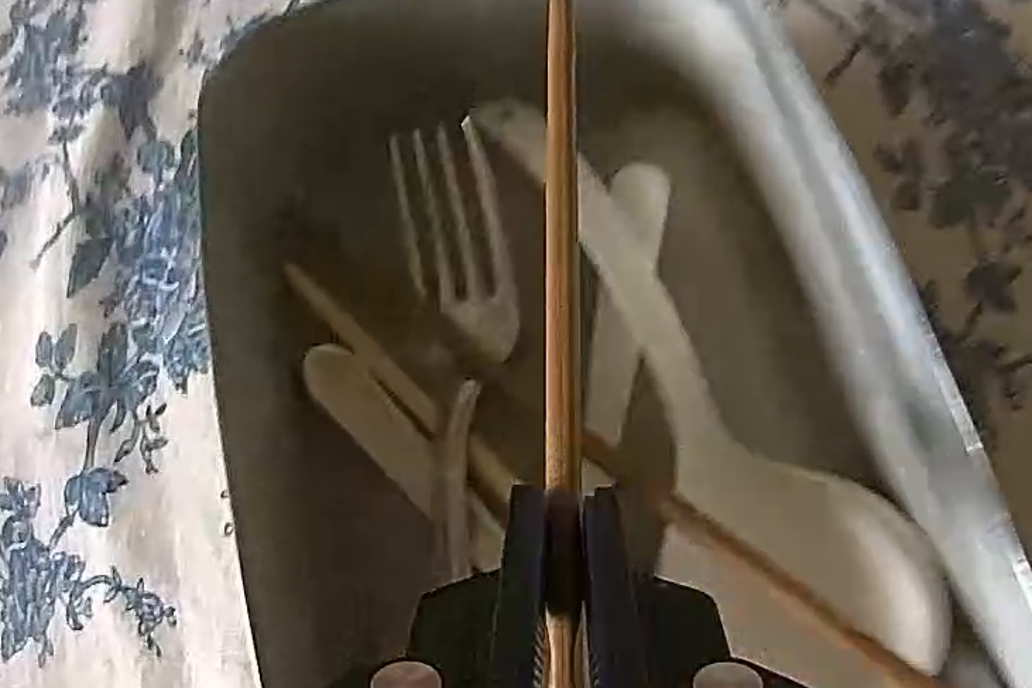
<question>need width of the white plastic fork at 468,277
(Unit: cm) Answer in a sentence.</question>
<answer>That'd be about 2.4 cm.</answer>
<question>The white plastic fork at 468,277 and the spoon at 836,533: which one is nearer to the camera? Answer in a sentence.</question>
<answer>The spoon is nearer.</answer>
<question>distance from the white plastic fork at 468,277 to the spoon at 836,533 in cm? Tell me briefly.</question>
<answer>9.8 cm</answer>
